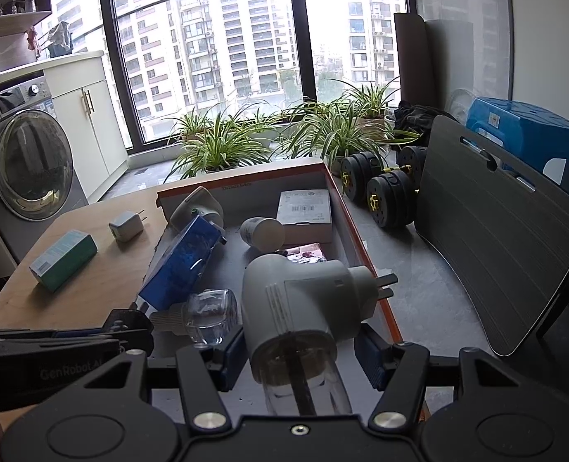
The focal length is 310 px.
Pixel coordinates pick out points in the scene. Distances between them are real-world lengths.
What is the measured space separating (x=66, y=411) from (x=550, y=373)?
0.82m

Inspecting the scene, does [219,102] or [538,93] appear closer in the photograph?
[538,93]

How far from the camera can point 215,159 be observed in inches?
50.38

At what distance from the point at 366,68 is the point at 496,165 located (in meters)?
1.46

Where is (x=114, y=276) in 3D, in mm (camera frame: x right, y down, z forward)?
(-212, 52, 340)

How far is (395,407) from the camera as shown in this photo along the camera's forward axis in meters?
0.06

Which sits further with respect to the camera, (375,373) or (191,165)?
(191,165)

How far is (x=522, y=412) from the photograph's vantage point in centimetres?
4.3

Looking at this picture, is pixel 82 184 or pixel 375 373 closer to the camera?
pixel 375 373

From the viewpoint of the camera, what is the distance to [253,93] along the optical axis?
1827mm

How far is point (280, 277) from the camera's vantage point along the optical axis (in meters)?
0.12

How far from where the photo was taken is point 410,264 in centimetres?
82.6

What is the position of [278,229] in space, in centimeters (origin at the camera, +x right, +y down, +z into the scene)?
(-0.5, -0.2, 29.2)

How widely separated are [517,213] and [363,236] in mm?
525

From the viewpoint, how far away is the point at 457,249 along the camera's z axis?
2.346 ft

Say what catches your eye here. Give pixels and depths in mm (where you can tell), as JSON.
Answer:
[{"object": "grey board", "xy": [501, 257], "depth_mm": 541}, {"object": "blue stool", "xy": [529, 133], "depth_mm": 471}, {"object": "washing machine", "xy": [22, 167]}]

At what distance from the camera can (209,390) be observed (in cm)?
6.7

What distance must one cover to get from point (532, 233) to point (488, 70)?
0.97 meters
